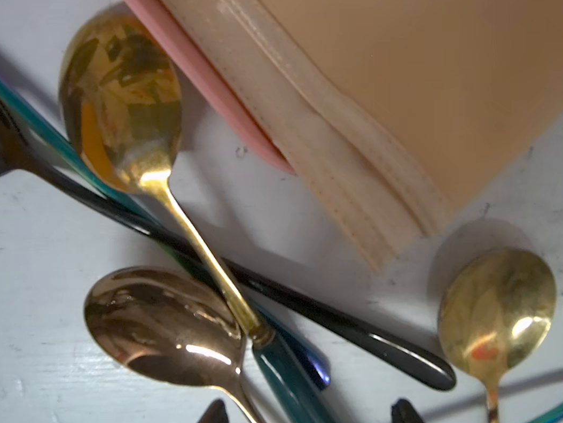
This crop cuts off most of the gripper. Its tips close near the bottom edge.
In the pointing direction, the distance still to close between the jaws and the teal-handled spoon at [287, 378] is two centimetres.
